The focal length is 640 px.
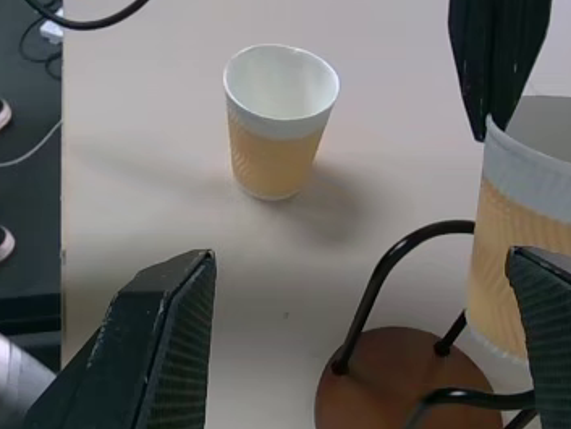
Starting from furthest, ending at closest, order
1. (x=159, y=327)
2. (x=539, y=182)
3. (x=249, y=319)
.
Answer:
(x=249, y=319)
(x=539, y=182)
(x=159, y=327)

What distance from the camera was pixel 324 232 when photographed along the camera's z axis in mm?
441

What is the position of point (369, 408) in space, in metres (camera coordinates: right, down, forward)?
(0.047, 0.107, 0.356)

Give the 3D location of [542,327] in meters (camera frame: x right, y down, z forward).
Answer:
(0.037, 0.016, 0.091)

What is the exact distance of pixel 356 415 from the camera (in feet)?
1.16

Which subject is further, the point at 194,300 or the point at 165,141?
the point at 165,141

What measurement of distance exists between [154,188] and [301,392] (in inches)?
6.92

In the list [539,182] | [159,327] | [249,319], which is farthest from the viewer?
[249,319]

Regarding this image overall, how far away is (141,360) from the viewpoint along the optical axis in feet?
0.23

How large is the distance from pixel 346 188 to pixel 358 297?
9.2 cm

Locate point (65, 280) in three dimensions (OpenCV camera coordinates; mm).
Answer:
(-134, 40, 392)

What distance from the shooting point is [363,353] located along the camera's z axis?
377mm

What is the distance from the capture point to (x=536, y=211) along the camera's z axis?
21.3 cm

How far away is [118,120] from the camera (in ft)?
1.58

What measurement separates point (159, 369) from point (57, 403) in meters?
0.01

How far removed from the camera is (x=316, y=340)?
1.270ft

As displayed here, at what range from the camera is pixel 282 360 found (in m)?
0.38

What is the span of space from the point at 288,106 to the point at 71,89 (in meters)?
0.18

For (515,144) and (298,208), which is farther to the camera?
(298,208)

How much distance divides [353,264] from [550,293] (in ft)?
1.11

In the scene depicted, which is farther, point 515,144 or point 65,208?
point 65,208

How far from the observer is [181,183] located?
1.483ft

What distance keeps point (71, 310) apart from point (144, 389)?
13.20 inches
